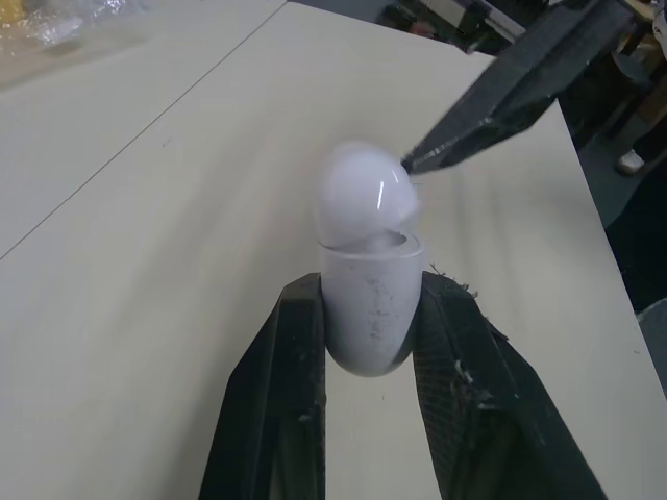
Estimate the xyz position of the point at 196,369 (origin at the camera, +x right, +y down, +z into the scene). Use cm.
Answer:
(-6.7, 5.8, 20.4)

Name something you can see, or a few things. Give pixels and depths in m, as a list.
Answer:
- earbud case (367, 314): 0.074 m
- slightly raised lid (360, 192): 0.073 m

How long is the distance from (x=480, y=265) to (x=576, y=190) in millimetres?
189

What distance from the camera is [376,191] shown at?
73 millimetres

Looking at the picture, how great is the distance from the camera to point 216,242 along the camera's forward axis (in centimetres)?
26.3

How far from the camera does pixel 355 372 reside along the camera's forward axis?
0.260ft

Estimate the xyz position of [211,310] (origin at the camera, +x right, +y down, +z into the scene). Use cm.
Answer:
(-6.7, 3.2, 22.8)

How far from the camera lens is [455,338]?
0.216 ft

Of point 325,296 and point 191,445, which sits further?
point 191,445

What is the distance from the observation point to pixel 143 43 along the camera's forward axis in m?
0.434

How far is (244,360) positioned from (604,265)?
351mm

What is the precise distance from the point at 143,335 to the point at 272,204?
13.0 centimetres

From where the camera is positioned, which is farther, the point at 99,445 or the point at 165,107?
the point at 165,107

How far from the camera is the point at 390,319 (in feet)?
0.246

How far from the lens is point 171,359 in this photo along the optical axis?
0.205m

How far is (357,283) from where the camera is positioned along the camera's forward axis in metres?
0.073

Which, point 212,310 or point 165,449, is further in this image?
point 212,310

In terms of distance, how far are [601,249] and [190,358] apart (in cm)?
33.3
